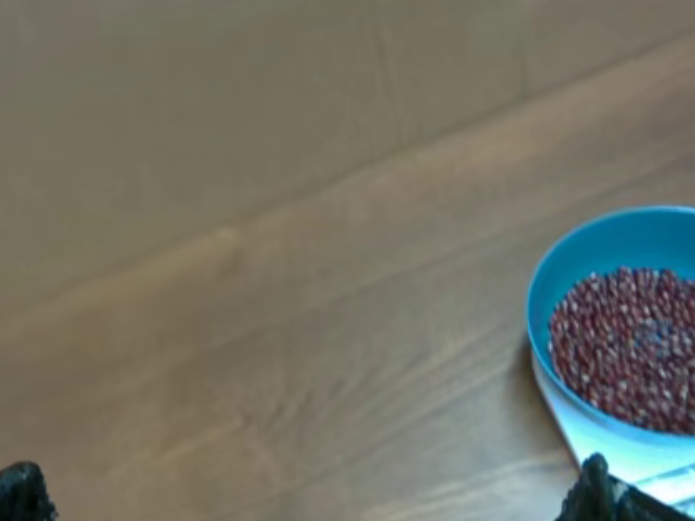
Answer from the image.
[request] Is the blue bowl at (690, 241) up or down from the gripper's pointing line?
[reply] down
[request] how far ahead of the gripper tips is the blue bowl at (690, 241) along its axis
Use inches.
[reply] 11.6
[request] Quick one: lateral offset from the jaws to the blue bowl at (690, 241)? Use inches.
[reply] right by 10.5
